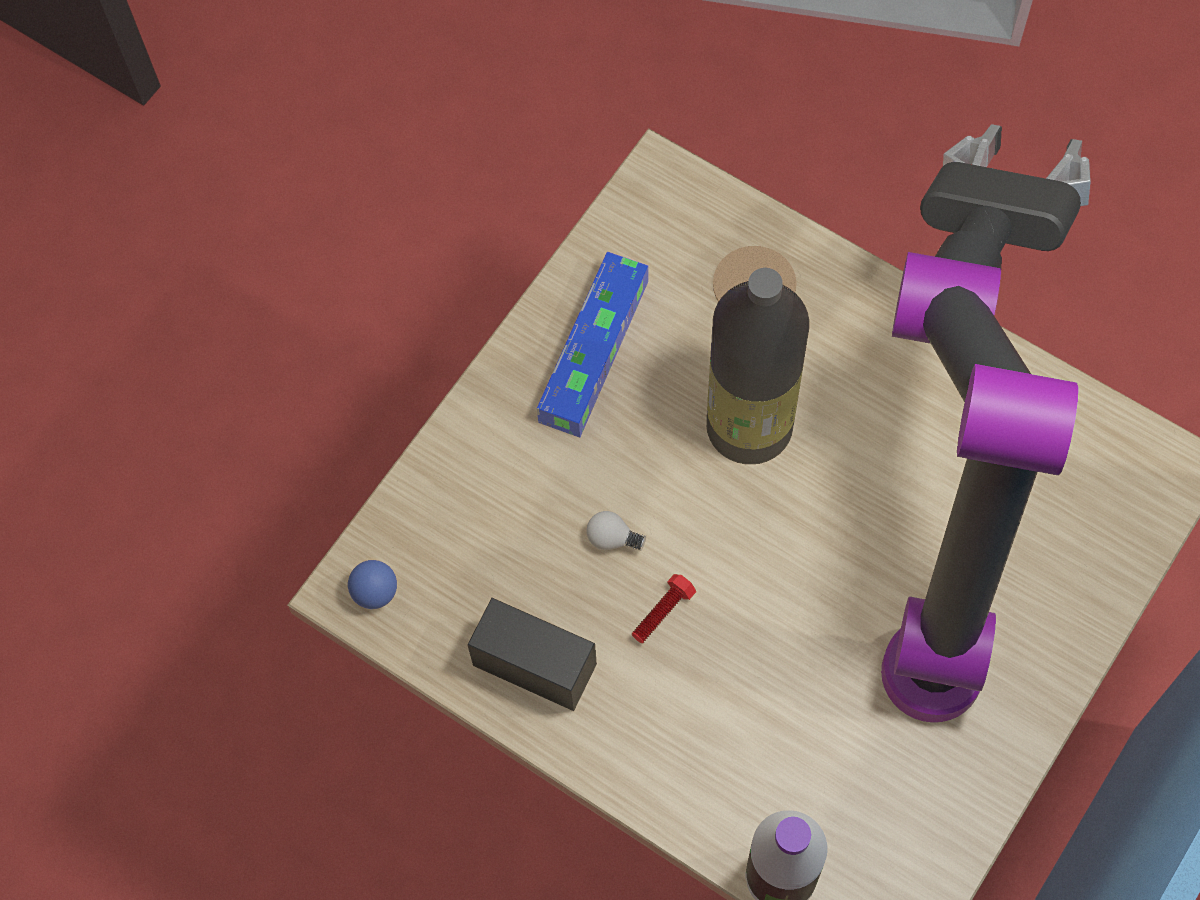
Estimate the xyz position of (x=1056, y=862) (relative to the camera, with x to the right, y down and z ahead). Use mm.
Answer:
(613, 554, 2786)

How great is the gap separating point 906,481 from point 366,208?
4.517 ft

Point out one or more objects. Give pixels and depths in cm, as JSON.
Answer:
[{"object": "bolt", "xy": [664, 606], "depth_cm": 200.4}, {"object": "box", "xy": [593, 344], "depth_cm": 209.2}]

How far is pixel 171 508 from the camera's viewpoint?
9.900ft

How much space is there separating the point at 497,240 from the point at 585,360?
1124 mm

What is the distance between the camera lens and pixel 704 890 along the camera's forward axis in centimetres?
278.7

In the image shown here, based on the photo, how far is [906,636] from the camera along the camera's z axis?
6.125ft

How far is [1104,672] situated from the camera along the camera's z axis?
1.988 meters

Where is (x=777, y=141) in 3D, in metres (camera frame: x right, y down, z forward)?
(0.277, -0.481, 3.233)

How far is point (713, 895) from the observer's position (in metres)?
2.784

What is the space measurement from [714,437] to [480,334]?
110.2cm

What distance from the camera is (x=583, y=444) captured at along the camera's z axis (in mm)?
2092

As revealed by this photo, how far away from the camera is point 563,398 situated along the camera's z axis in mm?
2070

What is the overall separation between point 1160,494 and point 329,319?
1.463 metres

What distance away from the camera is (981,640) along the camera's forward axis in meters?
1.862

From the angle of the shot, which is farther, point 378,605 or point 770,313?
point 378,605

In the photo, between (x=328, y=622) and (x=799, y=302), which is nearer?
(x=799, y=302)

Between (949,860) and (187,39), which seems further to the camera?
(187,39)
